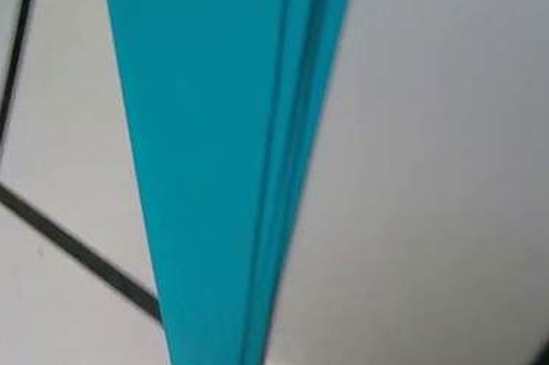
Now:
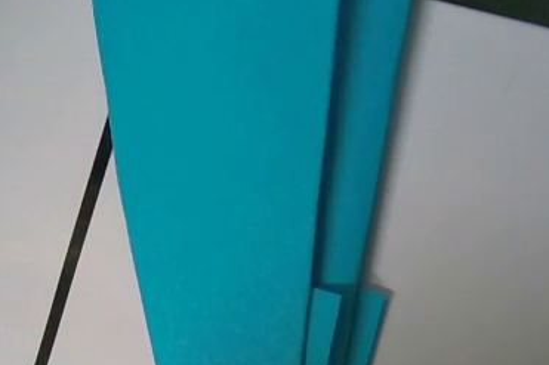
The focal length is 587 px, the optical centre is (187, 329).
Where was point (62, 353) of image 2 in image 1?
[29, 85]
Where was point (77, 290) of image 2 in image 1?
[42, 0]
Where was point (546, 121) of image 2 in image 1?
out of view
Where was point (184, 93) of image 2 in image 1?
out of view
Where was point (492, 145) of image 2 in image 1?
out of view
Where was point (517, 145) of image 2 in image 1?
out of view
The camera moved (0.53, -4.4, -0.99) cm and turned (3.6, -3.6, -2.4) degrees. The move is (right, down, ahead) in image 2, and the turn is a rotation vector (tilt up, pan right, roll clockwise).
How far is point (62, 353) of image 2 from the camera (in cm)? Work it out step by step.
Match in image 1: (29, 85)
Lens distortion: small
Corrected for the turn = (29, 85) rotated by (-3.6, 3.6, 2.4) degrees = (80, 125)
Disparity in y = 125 - 353 = -228 px
Pixels from centre = 125 - 329 = -204 px
Depth = (focal length * move down - pixels from centre * move ahead) / disparity = (587 * (-4.4) - (-204) * (-0.99)) / (-228) = (-2582.8 - 201.96) / (-228) = -2784.76 / (-228) = 12.2 cm
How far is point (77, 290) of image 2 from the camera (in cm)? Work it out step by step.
Match in image 1: (42, 0)
Lens distortion: small
Corrected for the turn = (42, 0) rotated by (-3.6, 3.6, 2.4) degrees = (97, 46)
Disparity in y = 46 - 290 = -244 px
Pixels from centre = 46 - 329 = -283 px
Depth = (focal length * move down - pixels from centre * move ahead) / disparity = (587 * (-4.4) - (-283) * (-0.99)) / (-244) = (-2582.8 - 280.17) / (-244) = -2862.97 / (-244) = 11.7 cm
